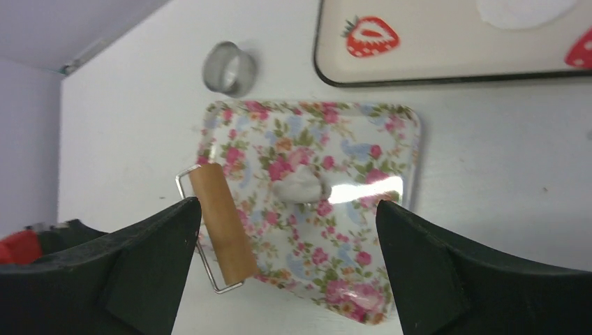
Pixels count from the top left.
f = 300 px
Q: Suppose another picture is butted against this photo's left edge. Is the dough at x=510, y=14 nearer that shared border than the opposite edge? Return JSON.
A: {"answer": "no"}
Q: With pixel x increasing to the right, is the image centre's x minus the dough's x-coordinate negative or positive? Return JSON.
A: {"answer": "negative"}
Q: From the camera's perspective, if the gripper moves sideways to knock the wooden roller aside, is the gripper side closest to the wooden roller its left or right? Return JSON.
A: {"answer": "left"}
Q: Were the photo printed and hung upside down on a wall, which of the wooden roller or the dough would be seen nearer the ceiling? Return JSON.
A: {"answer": "the wooden roller"}
